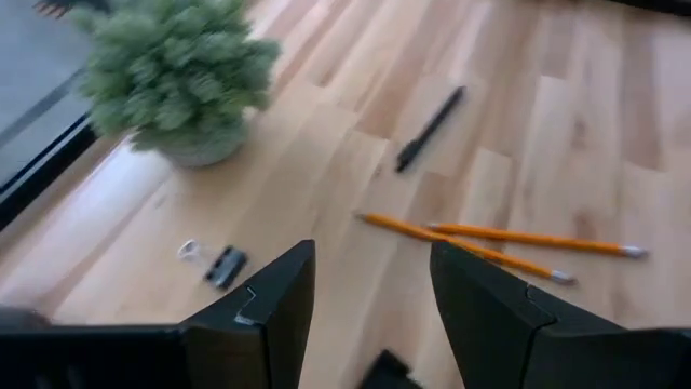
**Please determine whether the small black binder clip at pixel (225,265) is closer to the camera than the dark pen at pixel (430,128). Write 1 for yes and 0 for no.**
1

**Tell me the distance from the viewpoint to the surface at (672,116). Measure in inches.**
15.2 inches.

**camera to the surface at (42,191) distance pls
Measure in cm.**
32.2 centimetres.

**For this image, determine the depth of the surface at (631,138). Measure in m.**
0.369 metres.

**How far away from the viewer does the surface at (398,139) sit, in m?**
0.362 metres.

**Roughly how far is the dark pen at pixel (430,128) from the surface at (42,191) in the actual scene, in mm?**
381 millimetres.

